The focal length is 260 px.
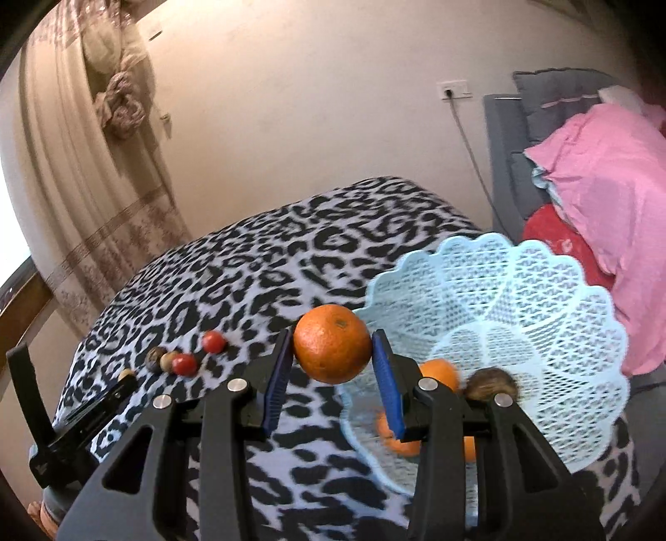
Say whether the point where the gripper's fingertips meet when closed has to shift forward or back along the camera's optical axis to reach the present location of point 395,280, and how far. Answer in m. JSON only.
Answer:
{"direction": "forward", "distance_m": 0.081}

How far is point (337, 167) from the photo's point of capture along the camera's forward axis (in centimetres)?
112.3

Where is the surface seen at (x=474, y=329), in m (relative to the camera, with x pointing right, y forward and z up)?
(0.127, 0.196, -0.050)

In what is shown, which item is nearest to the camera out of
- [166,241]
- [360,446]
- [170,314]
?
[360,446]

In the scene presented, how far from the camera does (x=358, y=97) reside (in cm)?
93.8

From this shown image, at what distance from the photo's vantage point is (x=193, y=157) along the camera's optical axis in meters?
1.058

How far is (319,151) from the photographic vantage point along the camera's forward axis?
1.081 meters

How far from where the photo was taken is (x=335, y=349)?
0.348 ft

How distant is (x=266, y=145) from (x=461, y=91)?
0.987 meters

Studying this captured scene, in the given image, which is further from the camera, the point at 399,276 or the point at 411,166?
the point at 411,166

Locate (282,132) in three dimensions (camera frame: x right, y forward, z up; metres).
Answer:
(-0.218, 1.026, 0.637)

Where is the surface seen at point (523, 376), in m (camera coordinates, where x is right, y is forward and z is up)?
(0.150, 0.145, -0.081)

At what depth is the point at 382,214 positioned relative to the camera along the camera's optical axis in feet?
1.302

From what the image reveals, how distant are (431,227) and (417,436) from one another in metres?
0.313

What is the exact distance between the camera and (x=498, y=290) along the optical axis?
19.9 cm

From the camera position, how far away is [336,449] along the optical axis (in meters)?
0.154

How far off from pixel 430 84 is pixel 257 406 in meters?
1.318

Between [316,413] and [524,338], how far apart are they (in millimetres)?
187

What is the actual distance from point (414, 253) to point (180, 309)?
0.338 meters

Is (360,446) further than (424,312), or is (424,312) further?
(424,312)

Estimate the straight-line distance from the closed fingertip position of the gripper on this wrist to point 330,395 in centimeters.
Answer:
9.0

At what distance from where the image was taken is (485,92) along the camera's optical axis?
865mm

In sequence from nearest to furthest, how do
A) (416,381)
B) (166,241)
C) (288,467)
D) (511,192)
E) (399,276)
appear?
(416,381)
(288,467)
(399,276)
(511,192)
(166,241)

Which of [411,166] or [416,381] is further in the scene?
[411,166]

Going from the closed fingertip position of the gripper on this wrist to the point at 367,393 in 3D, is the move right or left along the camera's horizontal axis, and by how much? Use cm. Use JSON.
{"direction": "right", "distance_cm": 2.3}

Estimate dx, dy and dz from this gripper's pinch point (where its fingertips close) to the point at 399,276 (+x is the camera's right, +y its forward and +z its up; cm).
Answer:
(5.8, 8.2, 3.3)

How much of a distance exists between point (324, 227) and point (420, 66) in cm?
105.4
